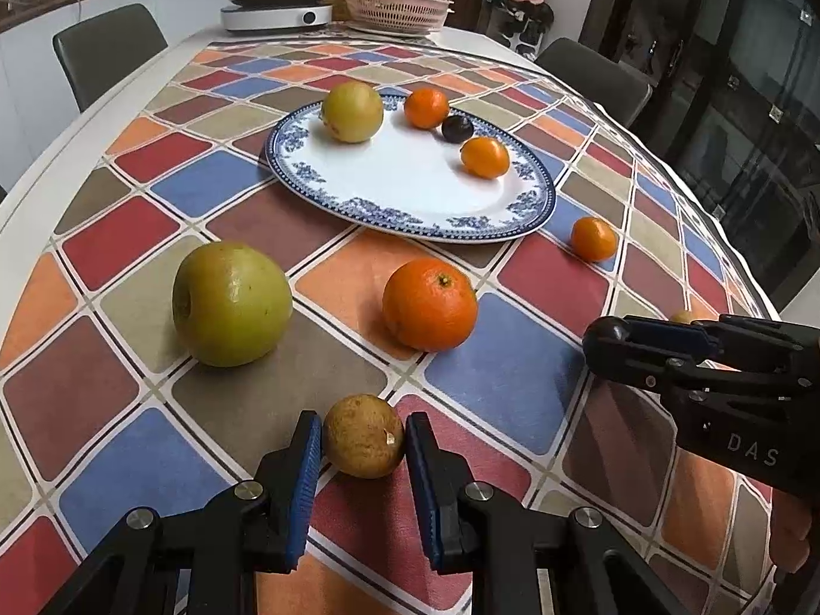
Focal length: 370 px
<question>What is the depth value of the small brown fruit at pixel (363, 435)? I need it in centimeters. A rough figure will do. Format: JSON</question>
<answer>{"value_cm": 11}</answer>
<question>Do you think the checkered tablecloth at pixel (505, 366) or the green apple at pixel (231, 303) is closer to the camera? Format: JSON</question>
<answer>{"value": "green apple"}</answer>
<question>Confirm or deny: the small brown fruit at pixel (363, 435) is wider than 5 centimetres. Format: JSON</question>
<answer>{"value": false}</answer>
